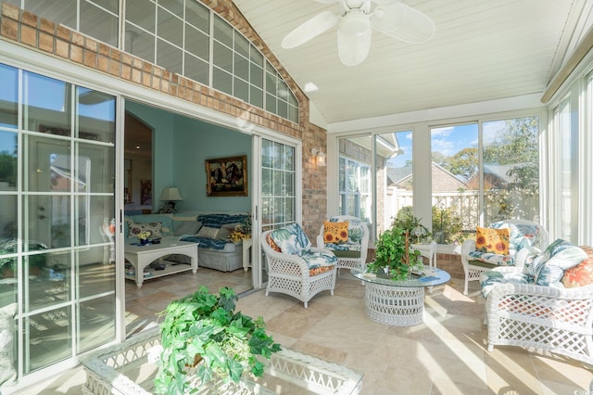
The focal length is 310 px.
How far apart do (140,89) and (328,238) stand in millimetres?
3175

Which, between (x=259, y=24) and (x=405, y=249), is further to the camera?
(x=259, y=24)

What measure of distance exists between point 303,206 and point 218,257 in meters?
1.68

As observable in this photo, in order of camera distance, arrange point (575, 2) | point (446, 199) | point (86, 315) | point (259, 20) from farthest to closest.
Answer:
point (446, 199) > point (259, 20) > point (575, 2) > point (86, 315)

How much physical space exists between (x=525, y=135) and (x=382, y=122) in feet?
6.58

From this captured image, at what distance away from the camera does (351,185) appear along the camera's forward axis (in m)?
5.68

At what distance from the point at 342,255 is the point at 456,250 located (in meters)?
1.73

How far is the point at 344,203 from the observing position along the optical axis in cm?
570

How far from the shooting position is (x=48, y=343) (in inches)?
84.0

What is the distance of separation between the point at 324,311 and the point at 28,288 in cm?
253

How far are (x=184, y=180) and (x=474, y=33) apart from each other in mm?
6278

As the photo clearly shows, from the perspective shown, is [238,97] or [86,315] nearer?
[86,315]

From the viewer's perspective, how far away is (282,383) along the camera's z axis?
2.04m

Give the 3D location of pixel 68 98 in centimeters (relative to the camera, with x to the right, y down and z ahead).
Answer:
(-165, -71, 224)

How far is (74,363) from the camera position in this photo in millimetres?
2252

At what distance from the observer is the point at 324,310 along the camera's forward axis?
337 centimetres

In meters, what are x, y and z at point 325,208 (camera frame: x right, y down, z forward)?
(0.53, 0.19, 5.63)

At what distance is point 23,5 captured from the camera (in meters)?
1.96

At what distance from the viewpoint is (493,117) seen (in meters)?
4.44

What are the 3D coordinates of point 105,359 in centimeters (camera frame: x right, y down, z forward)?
(-99, 84, 160)

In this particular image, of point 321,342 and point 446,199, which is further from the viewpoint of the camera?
point 446,199

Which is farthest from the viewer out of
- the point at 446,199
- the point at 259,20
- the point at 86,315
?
the point at 446,199

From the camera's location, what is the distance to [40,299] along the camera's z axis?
82.0 inches
